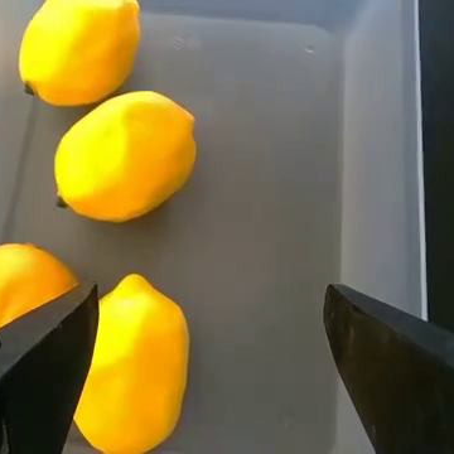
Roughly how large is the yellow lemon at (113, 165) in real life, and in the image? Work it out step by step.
Actual span: about 6.7 cm
Edges: (65, 202), (187, 111)
Apparent span = sqrt((187 - 65)^2 + (202 - 111)^2) = 152 px
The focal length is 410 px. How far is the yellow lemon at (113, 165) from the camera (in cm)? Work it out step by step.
Depth = focal length * actual span / apparent span = 410 * 6.7 / 152 = 18.1 cm
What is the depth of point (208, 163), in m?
0.21
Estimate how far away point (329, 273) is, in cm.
19.7
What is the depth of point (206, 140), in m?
0.22
